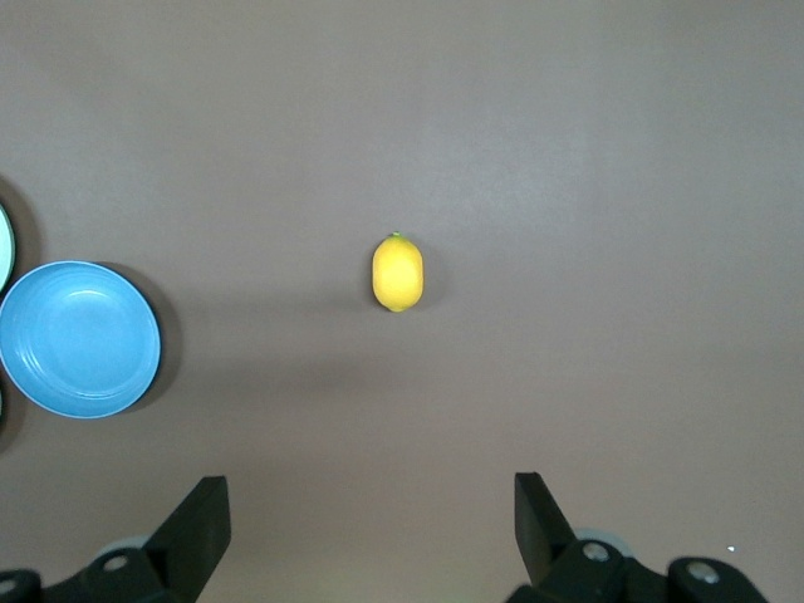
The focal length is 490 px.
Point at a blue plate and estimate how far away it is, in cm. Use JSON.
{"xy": [81, 337], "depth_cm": 61.0}
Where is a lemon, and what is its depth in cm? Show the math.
Position in the image: (398, 273)
Edge pixels: (397, 233), (397, 312)
Apparent size = 312 - 233 = 79 px
Physical size ≈ 9.2 cm
Depth = focal length · physical size / apparent size = 490 · 9.2 / 79 = 57.1 cm
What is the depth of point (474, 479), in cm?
64.8
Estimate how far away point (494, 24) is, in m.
0.562
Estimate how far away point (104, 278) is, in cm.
59.4
